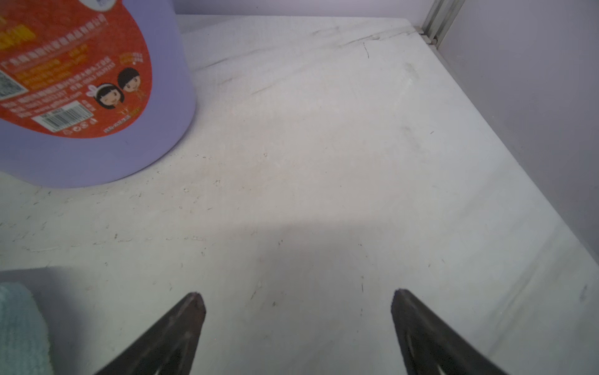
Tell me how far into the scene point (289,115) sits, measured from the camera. 22.5 cm
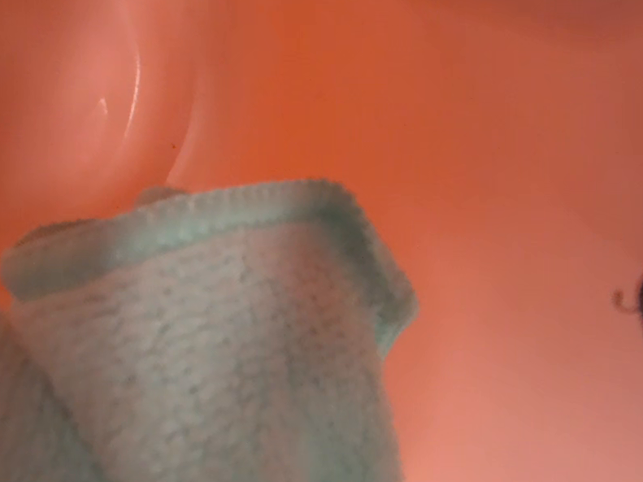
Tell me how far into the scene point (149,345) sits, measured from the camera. 6.7 cm
